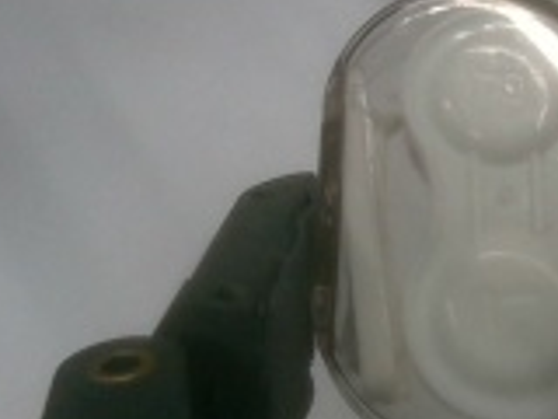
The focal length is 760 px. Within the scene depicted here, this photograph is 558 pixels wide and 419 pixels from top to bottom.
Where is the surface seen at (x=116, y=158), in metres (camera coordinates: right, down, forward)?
(-0.043, -0.014, 0.216)

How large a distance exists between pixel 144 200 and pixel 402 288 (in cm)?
14.0

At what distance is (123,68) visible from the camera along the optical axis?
0.760 ft

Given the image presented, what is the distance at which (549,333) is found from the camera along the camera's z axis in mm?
71

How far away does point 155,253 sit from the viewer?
7.86 inches

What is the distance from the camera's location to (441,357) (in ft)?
0.238

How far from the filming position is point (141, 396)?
0.209 feet

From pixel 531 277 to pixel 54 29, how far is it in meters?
0.202

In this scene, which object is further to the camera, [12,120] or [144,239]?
[12,120]

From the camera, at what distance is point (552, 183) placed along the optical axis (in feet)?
0.248

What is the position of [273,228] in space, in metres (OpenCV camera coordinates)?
(0.000, 0.002, 0.081)

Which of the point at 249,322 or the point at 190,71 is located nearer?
the point at 249,322

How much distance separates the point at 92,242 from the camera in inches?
8.02

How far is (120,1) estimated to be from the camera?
246 mm

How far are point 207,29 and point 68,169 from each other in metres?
0.059

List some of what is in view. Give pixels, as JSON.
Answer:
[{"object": "clear oval case", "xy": [476, 218]}]

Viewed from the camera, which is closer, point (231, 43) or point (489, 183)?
point (489, 183)
